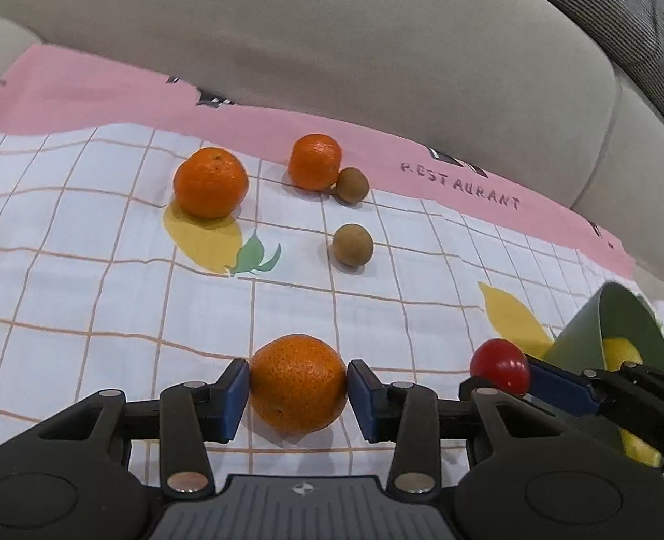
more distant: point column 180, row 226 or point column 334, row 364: point column 180, row 226
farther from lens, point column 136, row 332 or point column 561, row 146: point column 561, row 146
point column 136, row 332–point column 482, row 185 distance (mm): 385
